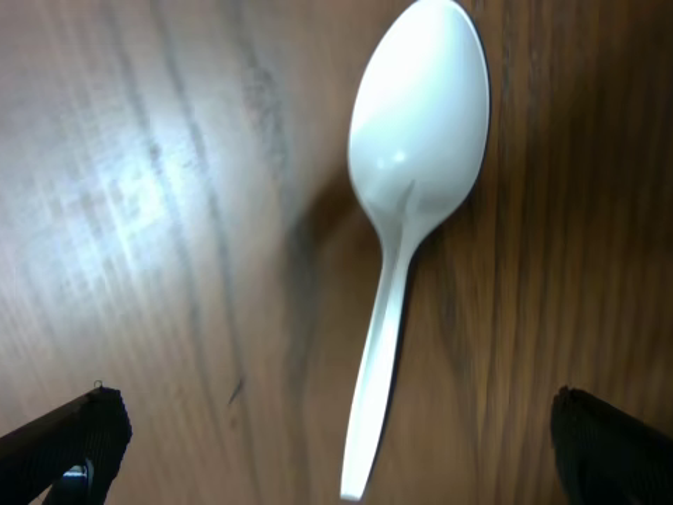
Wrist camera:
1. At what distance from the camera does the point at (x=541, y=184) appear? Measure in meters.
Approx. 0.132 m
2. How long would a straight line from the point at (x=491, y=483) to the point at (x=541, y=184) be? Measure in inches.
Approx. 4.6 in
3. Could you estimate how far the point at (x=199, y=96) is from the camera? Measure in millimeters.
Approx. 128 mm
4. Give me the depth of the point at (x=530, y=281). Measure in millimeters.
Approx. 143 mm
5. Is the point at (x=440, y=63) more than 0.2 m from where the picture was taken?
No
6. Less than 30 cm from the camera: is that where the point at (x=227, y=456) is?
Yes
